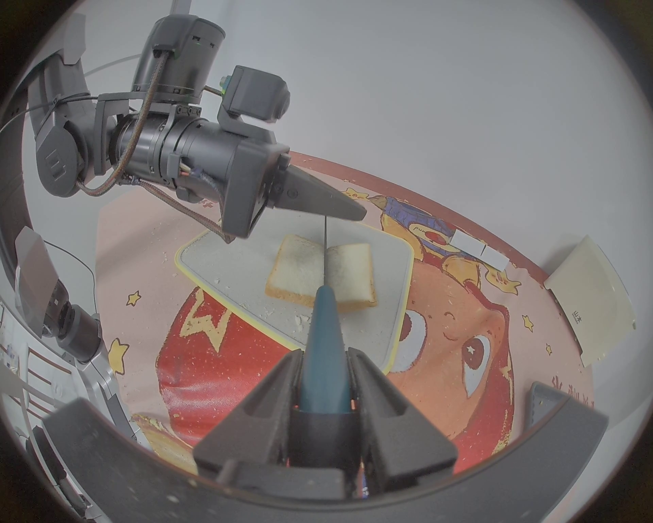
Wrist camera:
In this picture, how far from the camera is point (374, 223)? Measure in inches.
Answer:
Looks like 10.8 inches.
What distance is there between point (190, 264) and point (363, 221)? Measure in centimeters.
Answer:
It's about 24.5 centimeters.
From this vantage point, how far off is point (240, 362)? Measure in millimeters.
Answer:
Looks like 116 millimeters.
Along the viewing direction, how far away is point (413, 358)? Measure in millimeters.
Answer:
Close to 133 millimeters.
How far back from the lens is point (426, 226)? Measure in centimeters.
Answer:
I'd estimate 29.5 centimeters.
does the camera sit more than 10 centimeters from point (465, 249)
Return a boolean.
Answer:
true
